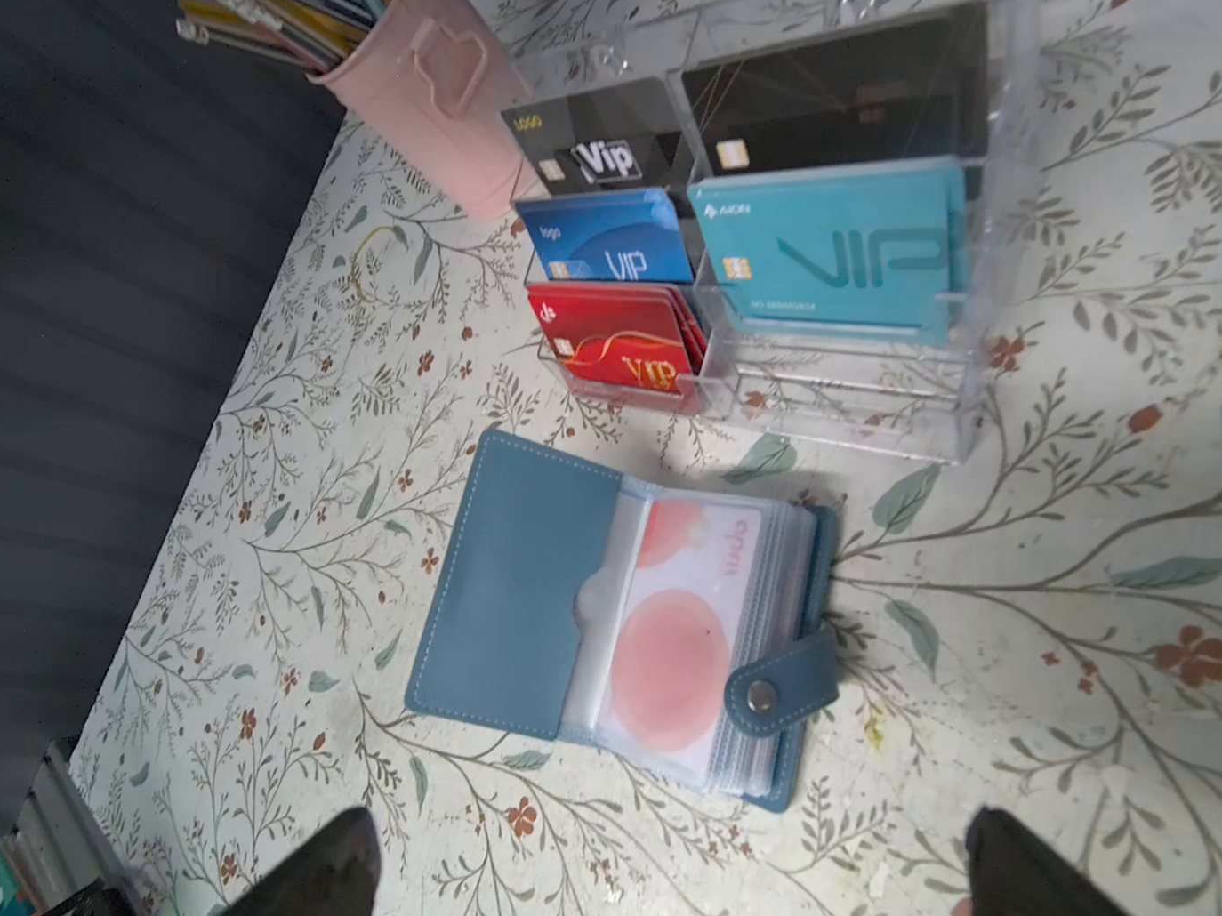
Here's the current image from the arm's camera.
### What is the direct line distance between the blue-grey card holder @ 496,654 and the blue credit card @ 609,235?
Around 0.164 m.

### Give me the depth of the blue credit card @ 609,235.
Around 0.246 m.

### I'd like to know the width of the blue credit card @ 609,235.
Around 0.033 m.

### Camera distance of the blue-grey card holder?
Around 0.232 m.

